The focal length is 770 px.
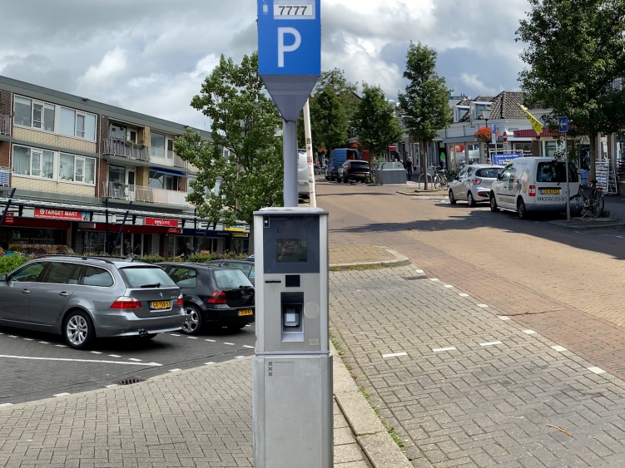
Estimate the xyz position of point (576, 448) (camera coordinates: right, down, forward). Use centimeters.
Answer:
(192, 156, 564)

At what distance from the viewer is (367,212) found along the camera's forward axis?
3034 centimetres

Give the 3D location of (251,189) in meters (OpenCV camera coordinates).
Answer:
(-2.31, -1.67, 29.19)

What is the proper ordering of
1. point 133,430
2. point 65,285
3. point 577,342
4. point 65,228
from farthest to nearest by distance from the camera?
1. point 65,228
2. point 65,285
3. point 577,342
4. point 133,430

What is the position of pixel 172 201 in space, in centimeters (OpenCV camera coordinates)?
(-990, -230, 5440)

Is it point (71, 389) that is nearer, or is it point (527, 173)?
point (71, 389)

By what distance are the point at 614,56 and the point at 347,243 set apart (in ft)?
34.7

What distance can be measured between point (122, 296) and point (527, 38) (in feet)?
56.7

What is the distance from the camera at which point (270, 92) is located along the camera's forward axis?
5.82m

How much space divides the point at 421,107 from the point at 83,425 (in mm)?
38430

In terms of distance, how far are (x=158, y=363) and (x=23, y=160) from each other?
115 feet

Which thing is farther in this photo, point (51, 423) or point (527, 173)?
point (527, 173)

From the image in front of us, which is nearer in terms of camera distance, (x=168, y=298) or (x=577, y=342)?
(x=577, y=342)

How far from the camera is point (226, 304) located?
1396 cm

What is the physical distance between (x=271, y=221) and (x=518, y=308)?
658 centimetres

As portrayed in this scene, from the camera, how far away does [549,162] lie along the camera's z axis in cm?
2417

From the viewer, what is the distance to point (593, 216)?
23.7m

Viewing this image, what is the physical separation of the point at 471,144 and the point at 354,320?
5530 cm

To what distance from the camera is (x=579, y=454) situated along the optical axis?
5530 millimetres

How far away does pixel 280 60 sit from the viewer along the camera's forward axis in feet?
19.2

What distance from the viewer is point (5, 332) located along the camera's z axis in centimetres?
1322

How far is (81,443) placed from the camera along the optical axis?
6381mm

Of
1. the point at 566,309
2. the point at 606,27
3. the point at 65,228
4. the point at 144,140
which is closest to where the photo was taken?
the point at 566,309
